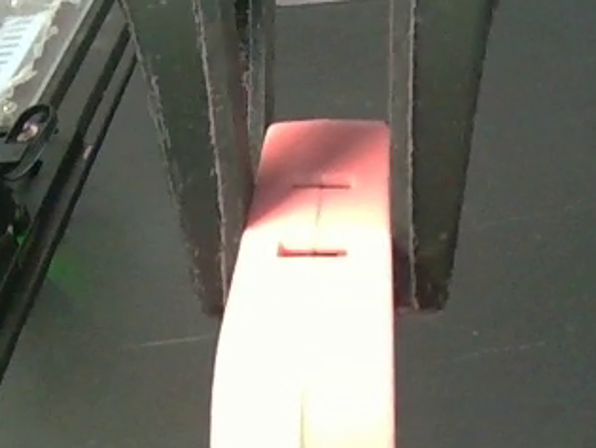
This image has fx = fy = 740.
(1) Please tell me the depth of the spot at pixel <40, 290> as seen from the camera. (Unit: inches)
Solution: 15.7 in, roughly.
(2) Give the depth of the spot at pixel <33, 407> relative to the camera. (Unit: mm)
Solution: Maybe 345 mm.
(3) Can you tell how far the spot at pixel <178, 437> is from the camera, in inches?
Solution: It's 12.6 in away.
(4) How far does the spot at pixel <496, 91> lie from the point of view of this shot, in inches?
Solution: It's about 17.8 in away.
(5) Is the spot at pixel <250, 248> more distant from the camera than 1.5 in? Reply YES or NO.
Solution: YES.
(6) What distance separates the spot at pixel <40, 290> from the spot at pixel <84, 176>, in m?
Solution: Around 0.091 m.
